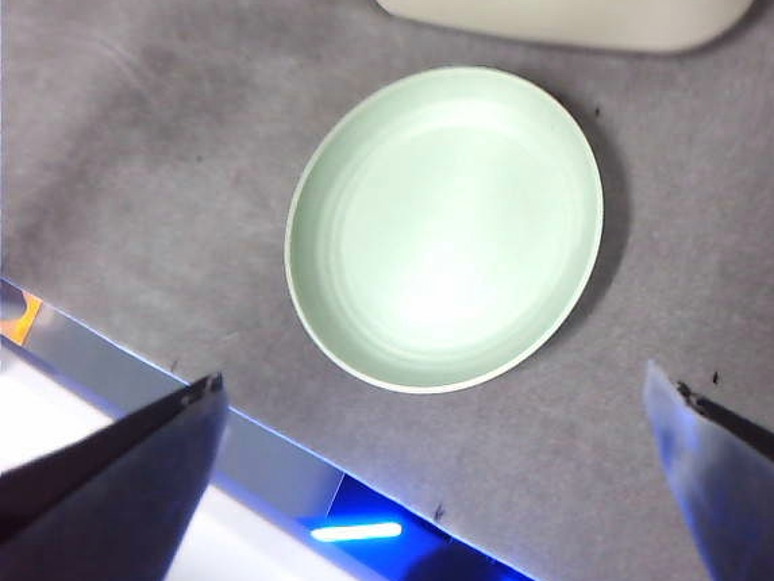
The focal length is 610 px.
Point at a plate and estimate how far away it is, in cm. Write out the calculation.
Position in the image: (442, 234)
Opposite edges: (323, 350), (564, 109)
Span in the image = √((564 − 323)² + (350 − 109)²) = 341 px
True span ≈ 20.0 cm
Distance = focal length × true span ÷ span in the image = 610 × 20.0 ÷ 341 = 35.8 cm
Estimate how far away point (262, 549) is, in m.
0.372
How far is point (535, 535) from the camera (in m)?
0.319
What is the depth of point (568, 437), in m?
0.325
